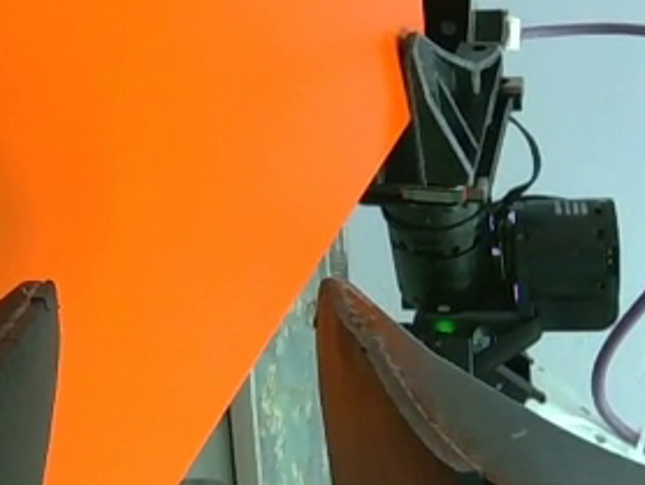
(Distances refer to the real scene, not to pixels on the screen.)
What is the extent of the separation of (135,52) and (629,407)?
0.783 meters

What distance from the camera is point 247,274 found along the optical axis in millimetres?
246

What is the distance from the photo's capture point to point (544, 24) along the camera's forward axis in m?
0.826

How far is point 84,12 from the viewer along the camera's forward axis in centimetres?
17.6

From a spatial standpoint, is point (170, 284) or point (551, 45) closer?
point (170, 284)

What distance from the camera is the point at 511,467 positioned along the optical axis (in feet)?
0.252

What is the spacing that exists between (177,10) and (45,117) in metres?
0.058

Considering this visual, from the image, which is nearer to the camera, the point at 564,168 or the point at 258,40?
the point at 258,40

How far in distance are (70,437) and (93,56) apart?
0.076 m

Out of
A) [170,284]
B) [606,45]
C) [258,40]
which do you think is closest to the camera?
[170,284]

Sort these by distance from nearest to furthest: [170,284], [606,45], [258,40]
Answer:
[170,284]
[258,40]
[606,45]

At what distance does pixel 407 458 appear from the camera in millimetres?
87

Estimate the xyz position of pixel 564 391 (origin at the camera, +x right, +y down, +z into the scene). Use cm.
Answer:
(13.7, 8.5, 55.6)

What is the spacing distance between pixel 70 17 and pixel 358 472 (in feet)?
0.355

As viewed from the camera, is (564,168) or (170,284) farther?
(564,168)

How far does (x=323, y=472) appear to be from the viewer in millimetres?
731

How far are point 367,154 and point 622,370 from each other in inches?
24.04

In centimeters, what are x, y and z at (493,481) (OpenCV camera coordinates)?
(1.2, 1.8, 7.1)

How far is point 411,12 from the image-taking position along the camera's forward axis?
1.294ft

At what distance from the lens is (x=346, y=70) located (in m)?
0.319

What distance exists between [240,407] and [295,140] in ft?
0.896

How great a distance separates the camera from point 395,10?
0.372 metres

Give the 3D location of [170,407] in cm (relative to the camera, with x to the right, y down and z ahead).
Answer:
(-3.5, 3.8, 20.9)
